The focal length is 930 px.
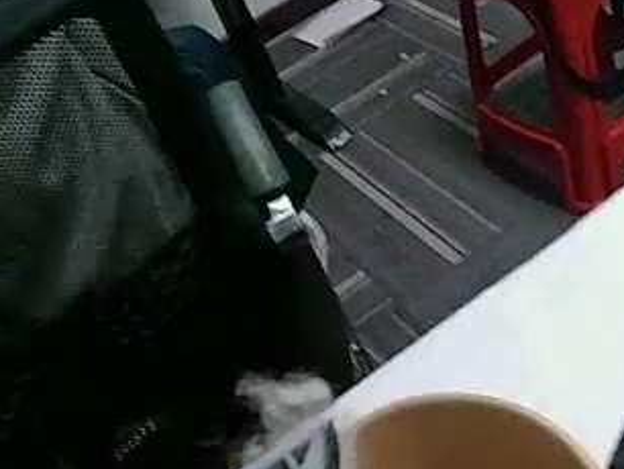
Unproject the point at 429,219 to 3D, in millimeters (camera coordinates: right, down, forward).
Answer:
(197, -26, 1553)

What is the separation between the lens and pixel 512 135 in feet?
4.897

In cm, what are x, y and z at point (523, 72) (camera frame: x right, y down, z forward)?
(38.8, -29.8, 169.9)

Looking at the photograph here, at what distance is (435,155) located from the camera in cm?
164.5

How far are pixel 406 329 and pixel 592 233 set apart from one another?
3.315ft

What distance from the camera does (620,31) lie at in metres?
1.297

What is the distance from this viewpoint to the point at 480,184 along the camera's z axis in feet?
5.165

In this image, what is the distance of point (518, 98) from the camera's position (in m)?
1.658

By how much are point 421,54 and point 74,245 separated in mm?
1320

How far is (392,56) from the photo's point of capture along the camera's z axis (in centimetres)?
186.1

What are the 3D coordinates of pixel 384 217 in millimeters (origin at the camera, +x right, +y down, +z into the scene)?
(124, -30, 1586)

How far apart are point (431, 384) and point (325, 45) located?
161.4cm

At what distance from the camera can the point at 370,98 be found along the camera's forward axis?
1795 millimetres

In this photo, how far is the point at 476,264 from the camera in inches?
57.53

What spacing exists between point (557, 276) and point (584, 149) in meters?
1.033

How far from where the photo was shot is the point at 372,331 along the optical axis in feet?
4.711
